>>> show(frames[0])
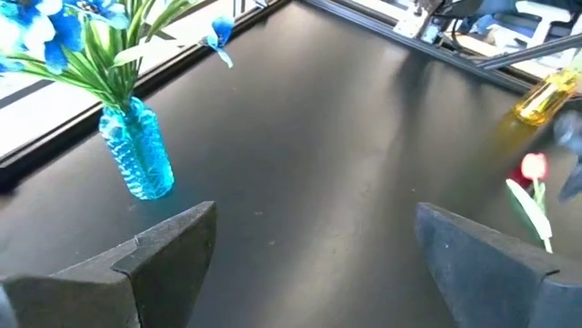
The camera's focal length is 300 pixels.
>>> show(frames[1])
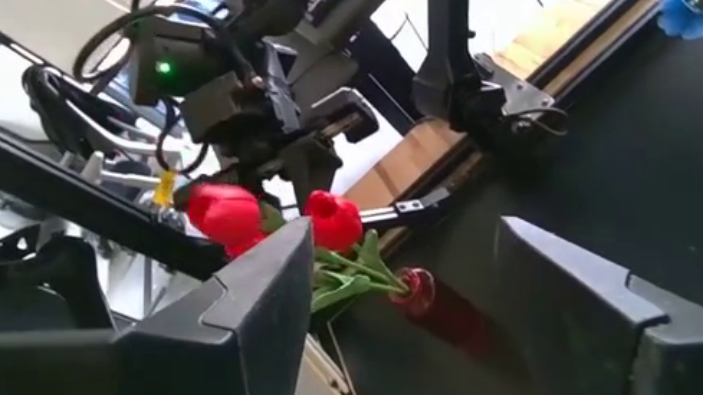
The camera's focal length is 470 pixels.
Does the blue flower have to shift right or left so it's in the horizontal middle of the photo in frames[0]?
Right.
